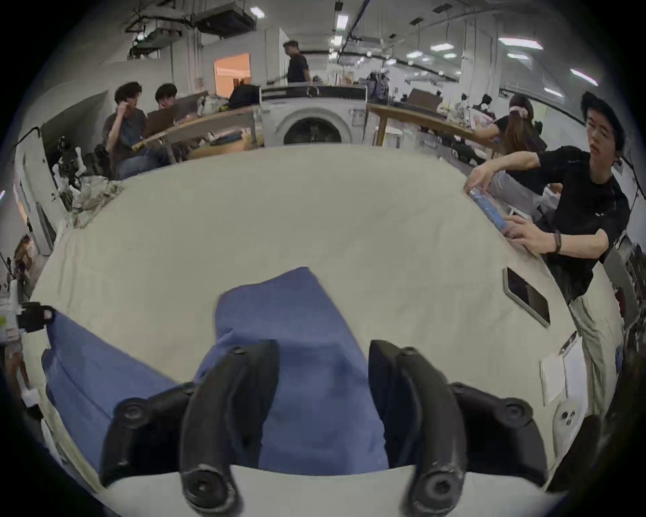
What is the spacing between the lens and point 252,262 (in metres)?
0.254

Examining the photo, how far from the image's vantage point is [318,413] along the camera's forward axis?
131 mm

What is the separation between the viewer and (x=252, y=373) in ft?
0.232

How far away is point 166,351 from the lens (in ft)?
0.520

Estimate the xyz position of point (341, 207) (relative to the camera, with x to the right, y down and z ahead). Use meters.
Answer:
(0.034, -0.097, 0.351)

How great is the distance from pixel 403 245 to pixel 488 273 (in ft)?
0.553

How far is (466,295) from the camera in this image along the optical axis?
0.730ft

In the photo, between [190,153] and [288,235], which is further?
[190,153]

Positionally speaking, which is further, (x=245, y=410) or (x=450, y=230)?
(x=450, y=230)

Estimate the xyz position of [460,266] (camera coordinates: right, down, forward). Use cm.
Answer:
(22.2, 1.3, 25.8)

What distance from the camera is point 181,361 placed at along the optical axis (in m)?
0.155

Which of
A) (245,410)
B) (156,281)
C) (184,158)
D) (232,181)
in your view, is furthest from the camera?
(184,158)

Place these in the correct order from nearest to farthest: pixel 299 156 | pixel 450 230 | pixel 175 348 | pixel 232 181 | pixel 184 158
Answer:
pixel 175 348, pixel 450 230, pixel 232 181, pixel 299 156, pixel 184 158

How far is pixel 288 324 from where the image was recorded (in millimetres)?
179

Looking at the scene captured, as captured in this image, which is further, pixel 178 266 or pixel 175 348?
pixel 178 266

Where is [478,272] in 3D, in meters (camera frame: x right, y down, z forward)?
(0.261, 0.023, 0.250)

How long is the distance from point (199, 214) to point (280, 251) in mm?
222

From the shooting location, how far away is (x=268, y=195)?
38.0cm

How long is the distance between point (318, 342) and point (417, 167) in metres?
0.635

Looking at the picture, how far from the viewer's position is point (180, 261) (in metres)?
0.251

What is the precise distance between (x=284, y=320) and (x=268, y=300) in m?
0.030

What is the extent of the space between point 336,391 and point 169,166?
1.072m

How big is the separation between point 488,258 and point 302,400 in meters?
0.378
